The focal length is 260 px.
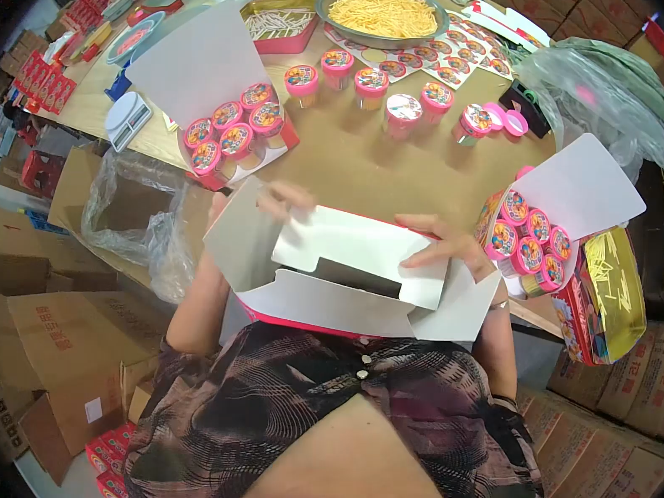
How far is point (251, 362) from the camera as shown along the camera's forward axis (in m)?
0.20

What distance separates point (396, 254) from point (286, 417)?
7.95 inches

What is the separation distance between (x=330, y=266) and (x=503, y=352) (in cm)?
25.5

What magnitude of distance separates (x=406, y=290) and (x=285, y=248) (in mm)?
141

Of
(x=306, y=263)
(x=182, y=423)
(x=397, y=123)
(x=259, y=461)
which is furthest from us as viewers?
(x=397, y=123)

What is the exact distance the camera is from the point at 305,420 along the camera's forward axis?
0.16m

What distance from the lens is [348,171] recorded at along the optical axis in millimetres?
447

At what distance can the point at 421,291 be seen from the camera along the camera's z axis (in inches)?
10.87

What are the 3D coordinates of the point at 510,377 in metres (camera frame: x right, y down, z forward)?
(0.251, 0.182, 0.269)

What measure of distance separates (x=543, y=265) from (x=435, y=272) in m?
0.25

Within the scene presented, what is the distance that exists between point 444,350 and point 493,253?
214 mm

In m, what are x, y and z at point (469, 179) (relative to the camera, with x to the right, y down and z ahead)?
(0.271, -0.139, 0.448)

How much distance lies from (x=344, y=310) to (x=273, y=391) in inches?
4.05

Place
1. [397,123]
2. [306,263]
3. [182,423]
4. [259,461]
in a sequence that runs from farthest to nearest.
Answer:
[397,123], [306,263], [182,423], [259,461]

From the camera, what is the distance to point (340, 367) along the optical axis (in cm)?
21.3

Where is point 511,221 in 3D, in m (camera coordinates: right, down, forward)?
(0.295, -0.048, 0.353)

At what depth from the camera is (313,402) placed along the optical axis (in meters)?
0.18

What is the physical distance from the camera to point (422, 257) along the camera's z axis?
0.27 metres

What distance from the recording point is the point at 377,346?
235 mm

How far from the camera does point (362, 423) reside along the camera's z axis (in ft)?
0.55

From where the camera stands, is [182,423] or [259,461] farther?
[182,423]
